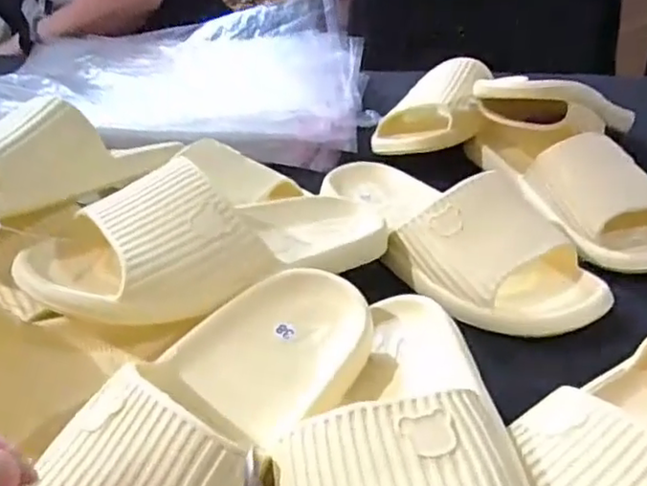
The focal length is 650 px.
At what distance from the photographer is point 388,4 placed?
124.1 cm

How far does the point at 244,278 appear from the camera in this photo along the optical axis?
0.395m

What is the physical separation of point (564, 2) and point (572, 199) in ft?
2.589

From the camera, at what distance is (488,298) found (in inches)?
17.29

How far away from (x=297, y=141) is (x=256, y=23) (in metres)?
0.323

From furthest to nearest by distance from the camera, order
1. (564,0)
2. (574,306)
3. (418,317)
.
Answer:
(564,0)
(574,306)
(418,317)

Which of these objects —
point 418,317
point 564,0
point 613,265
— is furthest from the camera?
point 564,0

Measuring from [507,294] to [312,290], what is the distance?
0.167m

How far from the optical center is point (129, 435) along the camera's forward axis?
0.901 feet

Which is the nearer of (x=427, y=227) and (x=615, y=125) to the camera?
(x=427, y=227)

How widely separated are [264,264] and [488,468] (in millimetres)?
189

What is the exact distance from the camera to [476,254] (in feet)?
1.491

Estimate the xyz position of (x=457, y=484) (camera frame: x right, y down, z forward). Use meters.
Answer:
(0.053, 0.094, 0.254)

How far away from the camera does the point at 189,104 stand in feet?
2.718

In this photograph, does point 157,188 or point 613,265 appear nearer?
point 157,188

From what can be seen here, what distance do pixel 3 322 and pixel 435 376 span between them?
0.781 feet

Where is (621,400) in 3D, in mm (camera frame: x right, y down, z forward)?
(157, 83, 341)

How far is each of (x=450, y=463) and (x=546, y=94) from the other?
0.430 m

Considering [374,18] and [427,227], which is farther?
[374,18]

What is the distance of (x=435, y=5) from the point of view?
1.230 meters

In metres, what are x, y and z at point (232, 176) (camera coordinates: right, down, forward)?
(-0.077, -0.056, 0.550)

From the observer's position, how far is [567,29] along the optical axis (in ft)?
3.911

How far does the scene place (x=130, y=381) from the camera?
294 mm
